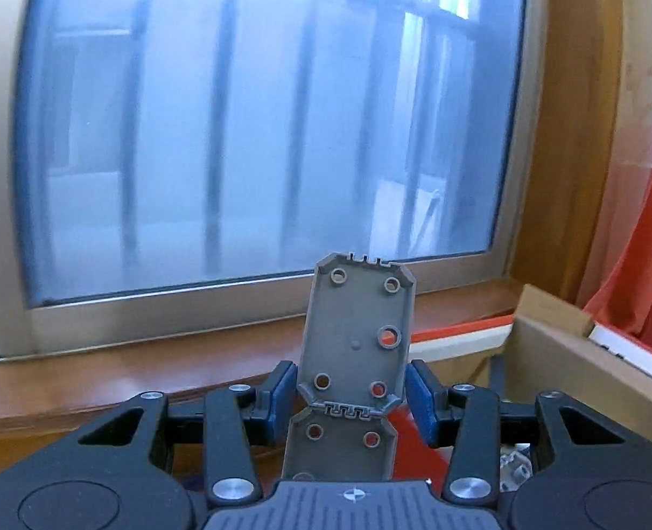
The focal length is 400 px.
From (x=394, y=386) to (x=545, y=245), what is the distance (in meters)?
0.578

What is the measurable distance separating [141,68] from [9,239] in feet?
0.684

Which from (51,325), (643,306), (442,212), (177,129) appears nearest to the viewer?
(51,325)

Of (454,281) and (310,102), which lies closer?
(310,102)

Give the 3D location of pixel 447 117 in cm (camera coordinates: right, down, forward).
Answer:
(17.4, -21.5, 54.4)

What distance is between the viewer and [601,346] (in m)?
0.555

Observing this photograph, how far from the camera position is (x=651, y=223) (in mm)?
626

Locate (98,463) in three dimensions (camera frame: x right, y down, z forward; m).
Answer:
(-0.042, 0.035, 0.058)

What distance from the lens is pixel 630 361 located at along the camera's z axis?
1.630 feet

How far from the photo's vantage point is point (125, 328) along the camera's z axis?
1.220 feet

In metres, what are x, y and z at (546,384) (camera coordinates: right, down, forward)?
(0.263, 0.144, 0.423)

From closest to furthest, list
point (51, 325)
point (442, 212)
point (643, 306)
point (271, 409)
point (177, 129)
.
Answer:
point (271, 409)
point (51, 325)
point (177, 129)
point (442, 212)
point (643, 306)

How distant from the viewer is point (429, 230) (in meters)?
0.594

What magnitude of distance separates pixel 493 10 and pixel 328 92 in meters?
0.331

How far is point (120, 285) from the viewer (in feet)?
1.300

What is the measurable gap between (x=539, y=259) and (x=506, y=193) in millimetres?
129

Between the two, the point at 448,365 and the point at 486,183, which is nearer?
the point at 448,365

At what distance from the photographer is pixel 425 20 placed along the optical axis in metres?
0.478

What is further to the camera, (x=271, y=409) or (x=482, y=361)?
(x=482, y=361)

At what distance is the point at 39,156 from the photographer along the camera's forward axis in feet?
1.041

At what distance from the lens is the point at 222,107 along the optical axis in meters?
0.404

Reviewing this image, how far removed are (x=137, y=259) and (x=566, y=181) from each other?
62.3cm
